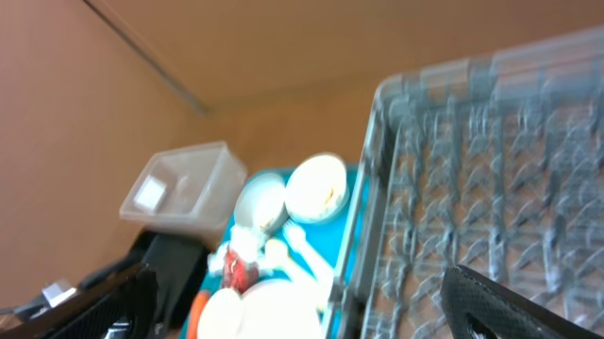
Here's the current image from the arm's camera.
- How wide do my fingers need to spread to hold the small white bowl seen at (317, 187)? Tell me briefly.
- Around 0.110 meters across.
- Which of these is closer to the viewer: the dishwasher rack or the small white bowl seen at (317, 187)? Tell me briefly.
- The dishwasher rack is nearer the lens.
